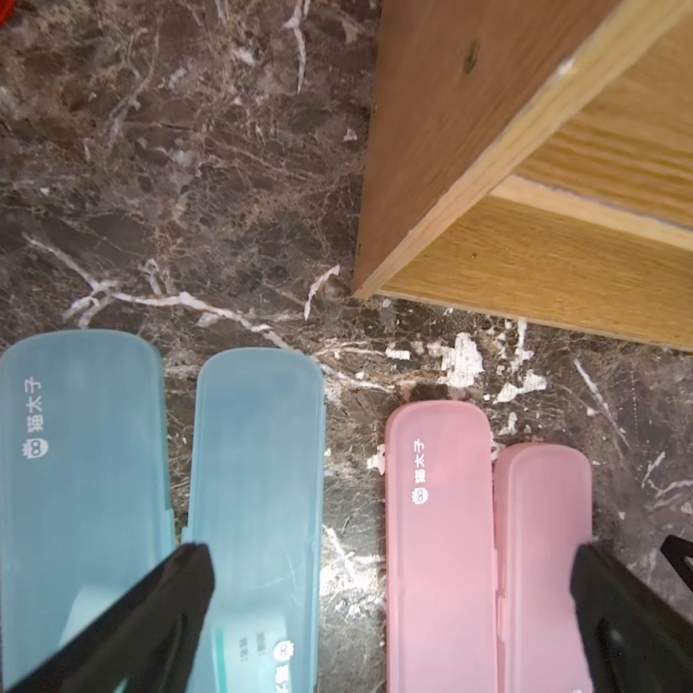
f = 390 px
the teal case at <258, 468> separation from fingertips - 157 millimeters
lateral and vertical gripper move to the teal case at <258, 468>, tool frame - Left 78 millimeters, down 77 millimeters
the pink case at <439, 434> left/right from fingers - Right 33 millimeters
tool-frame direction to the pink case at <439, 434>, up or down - Down
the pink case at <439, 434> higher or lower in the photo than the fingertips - Higher
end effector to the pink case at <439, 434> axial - 146 millimeters
